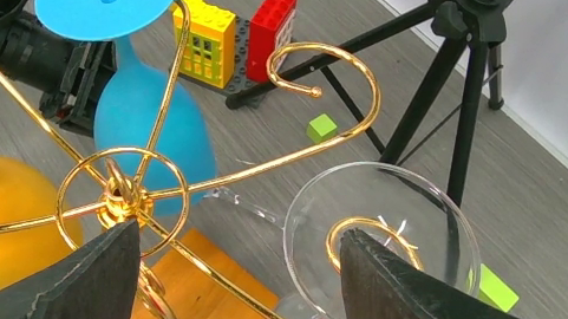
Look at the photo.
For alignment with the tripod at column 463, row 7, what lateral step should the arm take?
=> right by 0.160 m
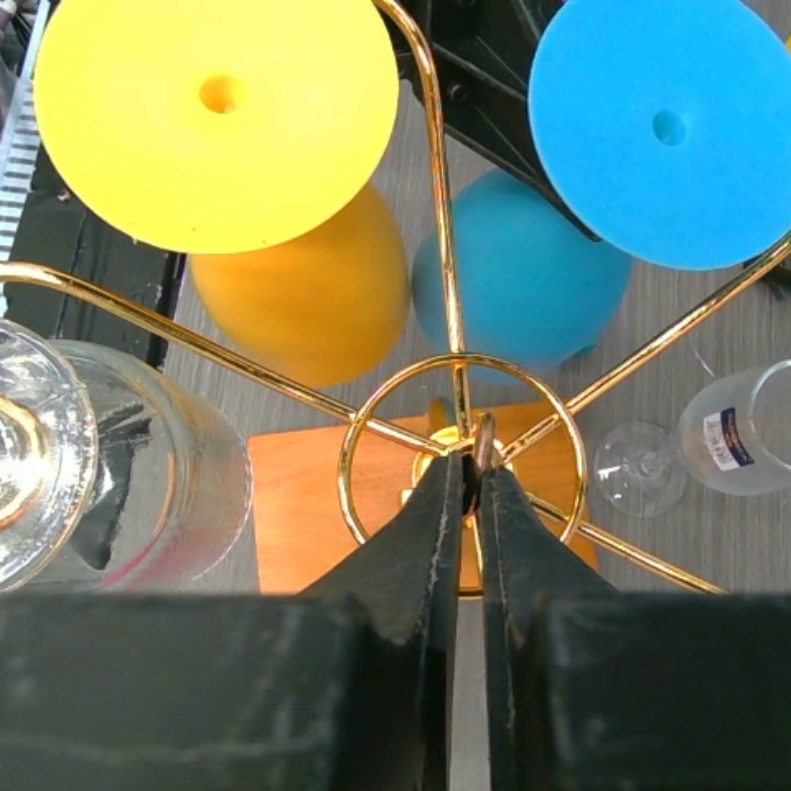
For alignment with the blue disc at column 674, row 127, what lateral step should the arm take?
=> right by 0.050 m
